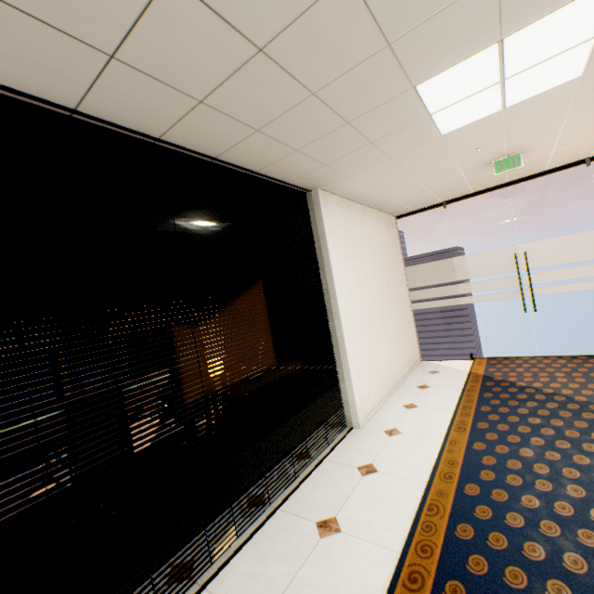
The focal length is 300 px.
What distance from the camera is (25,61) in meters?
1.35

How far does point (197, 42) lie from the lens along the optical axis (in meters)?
1.41

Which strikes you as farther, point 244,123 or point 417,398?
point 417,398

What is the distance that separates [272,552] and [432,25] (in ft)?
11.0

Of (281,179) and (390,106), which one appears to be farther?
(281,179)

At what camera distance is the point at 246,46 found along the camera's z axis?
1.48m

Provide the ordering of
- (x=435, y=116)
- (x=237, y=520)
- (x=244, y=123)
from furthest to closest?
1. (x=435, y=116)
2. (x=237, y=520)
3. (x=244, y=123)

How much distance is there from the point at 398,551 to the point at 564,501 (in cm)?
123

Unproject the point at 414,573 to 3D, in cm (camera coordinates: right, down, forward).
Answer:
(69, 163, 175)

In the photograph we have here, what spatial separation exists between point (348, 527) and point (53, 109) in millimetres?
3287

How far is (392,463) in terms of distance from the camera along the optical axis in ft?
9.34

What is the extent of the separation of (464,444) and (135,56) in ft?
12.7

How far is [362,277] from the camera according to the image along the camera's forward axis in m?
4.36

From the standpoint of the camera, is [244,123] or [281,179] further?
[281,179]

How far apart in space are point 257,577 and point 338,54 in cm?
319

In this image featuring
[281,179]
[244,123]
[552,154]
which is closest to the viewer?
[244,123]

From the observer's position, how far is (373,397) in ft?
13.4

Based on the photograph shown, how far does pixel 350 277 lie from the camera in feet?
13.3

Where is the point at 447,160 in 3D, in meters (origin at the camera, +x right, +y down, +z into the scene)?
(1.77, -1.61, 3.49)

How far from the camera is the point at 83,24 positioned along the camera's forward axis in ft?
4.06

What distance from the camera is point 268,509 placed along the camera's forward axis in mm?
2523

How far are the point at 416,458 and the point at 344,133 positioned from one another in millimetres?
3035

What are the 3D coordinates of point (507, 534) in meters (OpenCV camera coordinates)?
(1.34, 1.51, 1.89)
